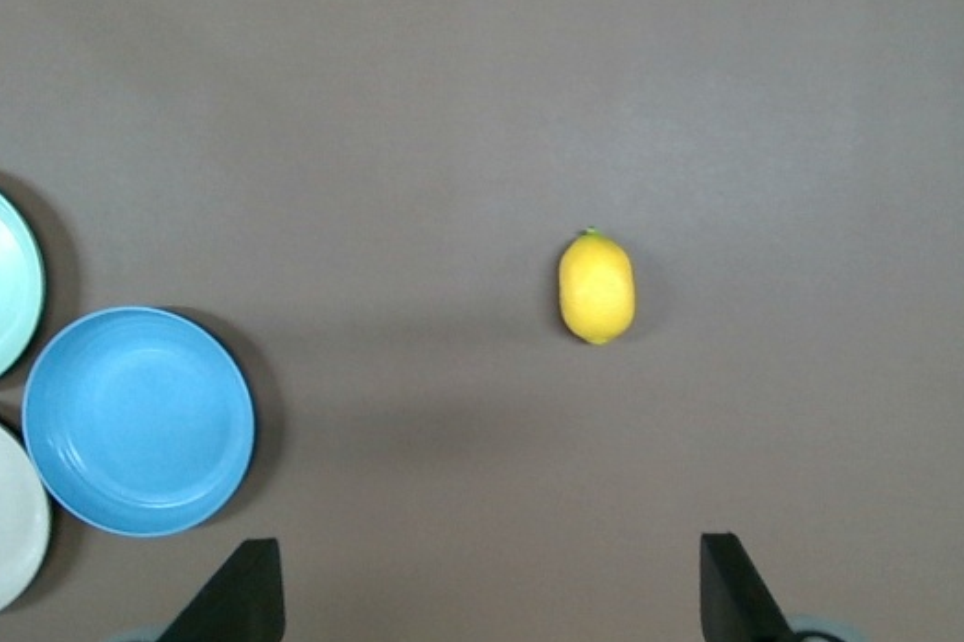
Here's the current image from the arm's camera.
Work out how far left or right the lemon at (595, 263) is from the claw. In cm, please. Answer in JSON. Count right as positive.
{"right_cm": 5.7}
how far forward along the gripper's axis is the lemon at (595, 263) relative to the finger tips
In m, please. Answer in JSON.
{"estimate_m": 0.390}
